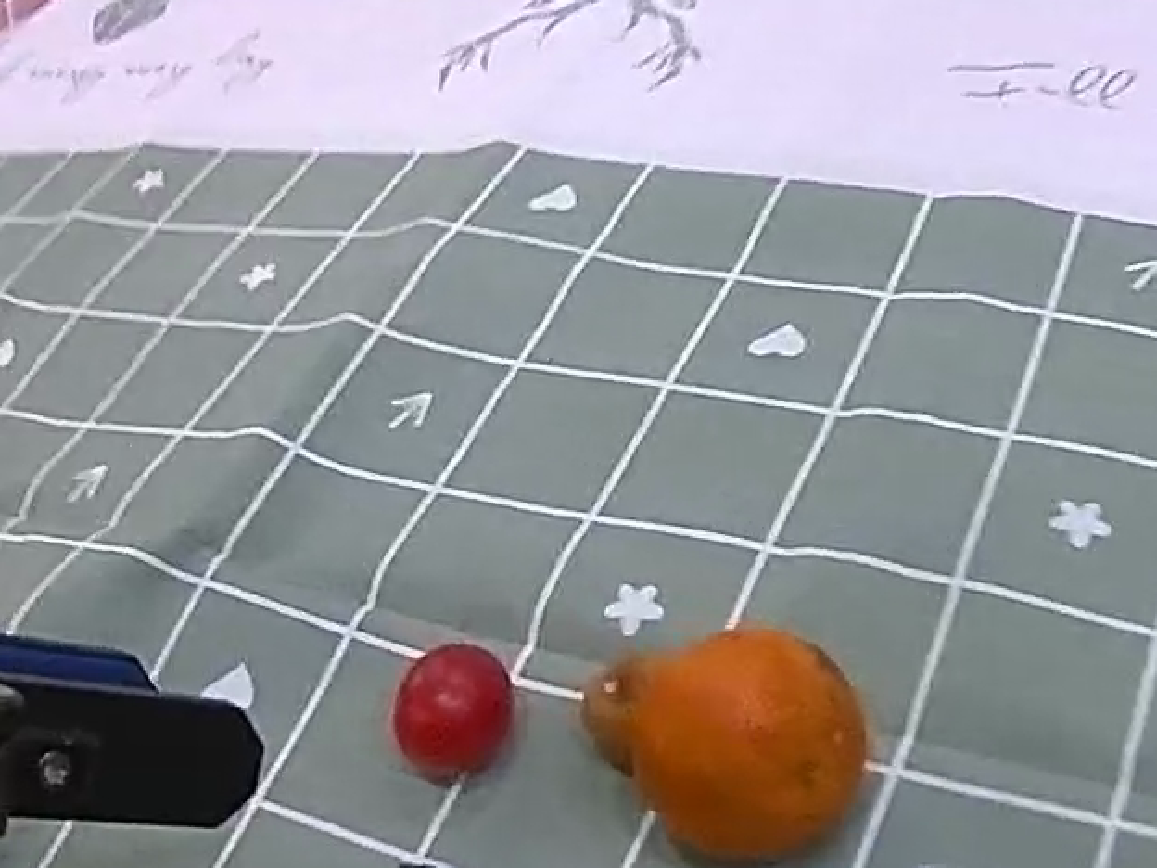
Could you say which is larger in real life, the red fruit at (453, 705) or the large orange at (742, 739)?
The large orange
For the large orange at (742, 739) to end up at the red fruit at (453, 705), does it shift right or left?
Left
